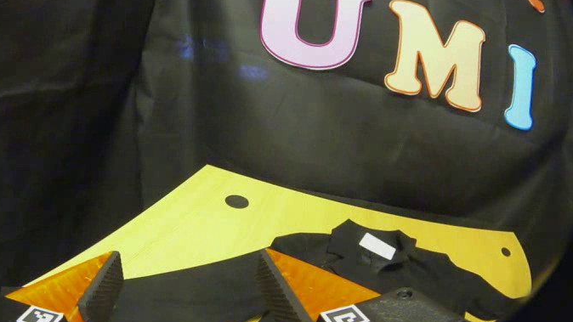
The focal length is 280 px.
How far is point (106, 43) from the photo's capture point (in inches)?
19.73

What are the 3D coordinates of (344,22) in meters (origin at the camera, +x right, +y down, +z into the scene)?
(0.185, -0.396, 0.625)

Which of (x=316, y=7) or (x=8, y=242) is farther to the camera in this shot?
(x=316, y=7)

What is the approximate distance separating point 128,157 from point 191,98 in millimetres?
314

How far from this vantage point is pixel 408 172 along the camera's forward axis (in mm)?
717

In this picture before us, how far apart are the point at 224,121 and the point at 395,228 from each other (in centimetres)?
57.6

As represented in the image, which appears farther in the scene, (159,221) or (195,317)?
(159,221)

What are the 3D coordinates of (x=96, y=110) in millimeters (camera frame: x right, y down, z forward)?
(-487, -145, 560)

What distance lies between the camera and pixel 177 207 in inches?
18.76

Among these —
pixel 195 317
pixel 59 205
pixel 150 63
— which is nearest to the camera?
pixel 195 317

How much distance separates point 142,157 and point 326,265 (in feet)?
2.385

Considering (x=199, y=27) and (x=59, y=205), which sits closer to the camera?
(x=59, y=205)

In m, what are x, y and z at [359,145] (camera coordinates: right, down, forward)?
(0.200, -0.040, 0.718)

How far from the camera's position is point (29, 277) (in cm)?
39.6

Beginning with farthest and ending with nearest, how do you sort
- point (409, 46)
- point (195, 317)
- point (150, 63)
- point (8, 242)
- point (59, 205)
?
point (150, 63)
point (409, 46)
point (59, 205)
point (8, 242)
point (195, 317)

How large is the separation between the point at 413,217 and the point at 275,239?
50.0cm

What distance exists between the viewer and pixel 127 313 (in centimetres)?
24.0

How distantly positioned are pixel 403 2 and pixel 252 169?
0.707 meters

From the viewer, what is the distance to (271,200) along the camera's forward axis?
59.6cm

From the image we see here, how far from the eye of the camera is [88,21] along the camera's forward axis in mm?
399

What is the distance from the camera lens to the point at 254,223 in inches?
19.70

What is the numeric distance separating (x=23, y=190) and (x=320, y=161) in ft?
2.422

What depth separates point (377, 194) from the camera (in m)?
0.751
